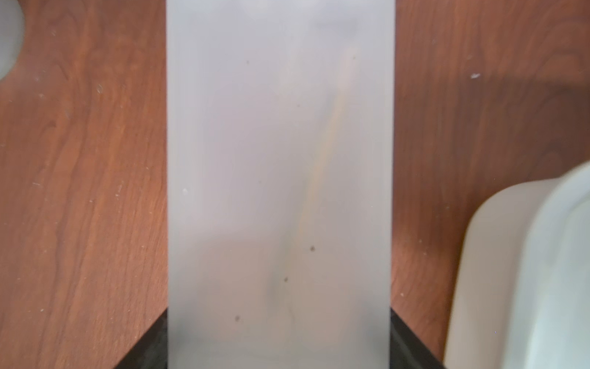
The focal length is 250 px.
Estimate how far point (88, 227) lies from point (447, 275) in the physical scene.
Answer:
about 268 mm
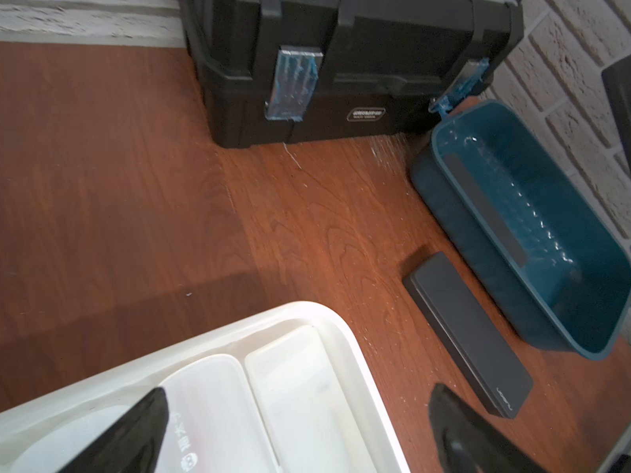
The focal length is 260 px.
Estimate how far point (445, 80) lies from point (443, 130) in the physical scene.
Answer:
about 75 mm
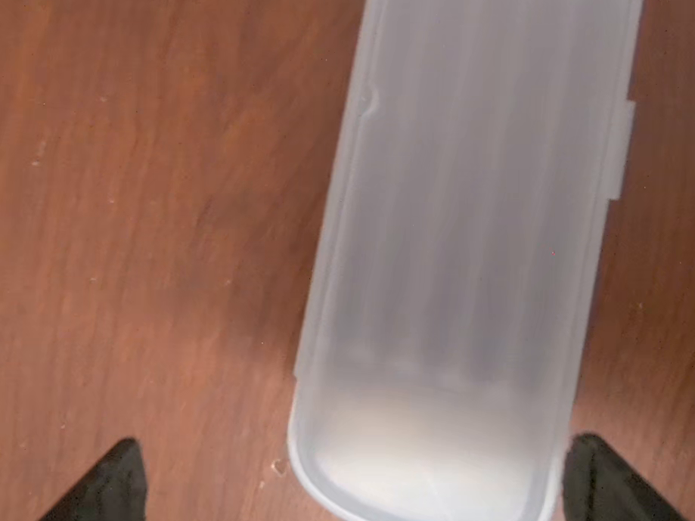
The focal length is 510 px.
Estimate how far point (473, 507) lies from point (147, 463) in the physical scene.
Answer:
about 103 mm
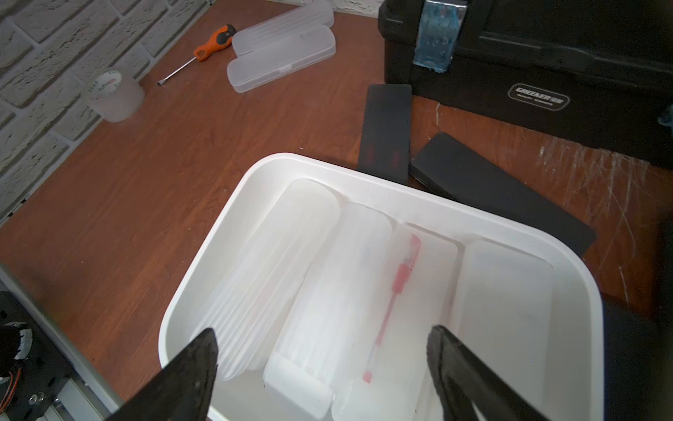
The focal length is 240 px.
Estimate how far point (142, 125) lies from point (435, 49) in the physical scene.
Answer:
about 530 mm
